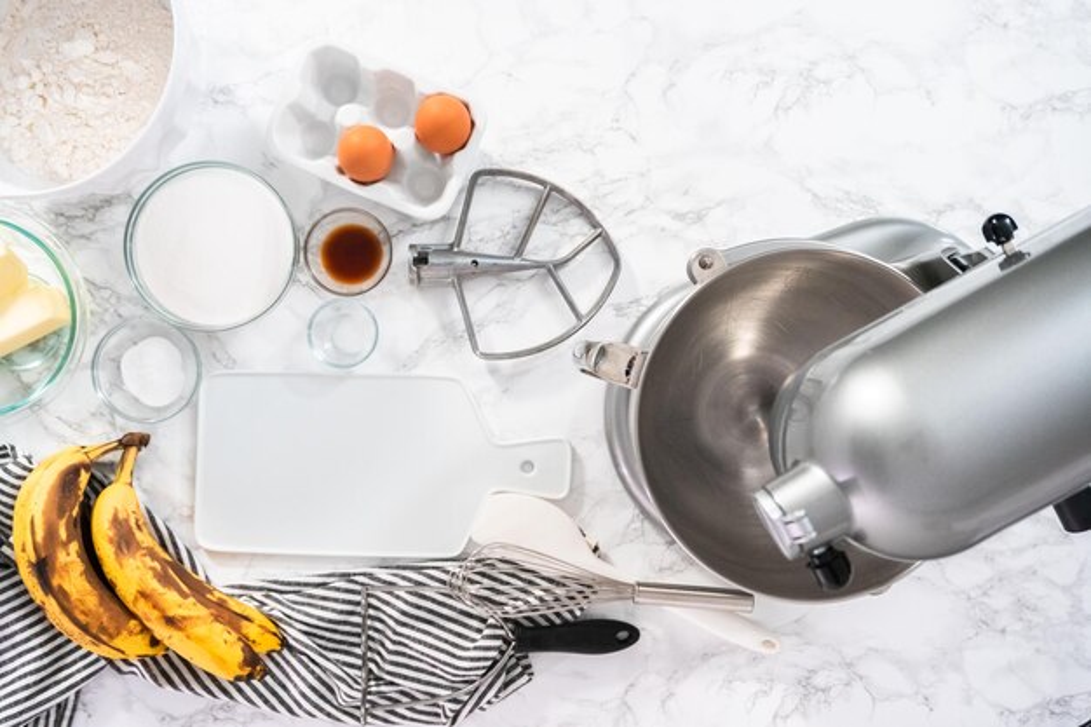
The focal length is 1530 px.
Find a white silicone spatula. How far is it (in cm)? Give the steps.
Position in the image: (579, 553)
Edge pixels: (485, 504), (778, 651)
Size in pixels = √((778 - 485)² + (651 - 504)²) = 328 px
Real size ≈ 24.9 cm
Distance = focal length · real size / size in pixels = 1530 · 24.9 / 328 = 116.1 cm
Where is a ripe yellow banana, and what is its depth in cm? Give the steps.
Position in the image: (175, 590)
Edge pixels: (94, 502), (255, 677)
Size in pixels = √((255 - 94)² + (677 - 502)²) = 238 px
Real size ≈ 17.1 cm
Distance = focal length · real size / size in pixels = 1530 · 17.1 / 238 = 109.9 cm
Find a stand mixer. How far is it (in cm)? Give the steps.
Position in the image: (854, 401)
Edge pixels: (610, 450), (1088, 349)
Size in pixels = √((1088 - 610)² + (450 - 349)²) = 489 px
Real size ≈ 29.2 cm
Distance = focal length · real size / size in pixels = 1530 · 29.2 / 489 = 91.4 cm
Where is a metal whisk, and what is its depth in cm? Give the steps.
Position in the image: (565, 584)
Edge pixels: (454, 577), (753, 602)
Size in pixels = √((753 - 454)² + (602 - 577)²) = 300 px
Real size ≈ 22.9 cm
Distance = focal length · real size / size in pixels = 1530 · 22.9 / 300 = 116.8 cm
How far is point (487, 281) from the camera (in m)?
1.195
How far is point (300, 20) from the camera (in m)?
1.188
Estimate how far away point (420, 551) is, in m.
1.196
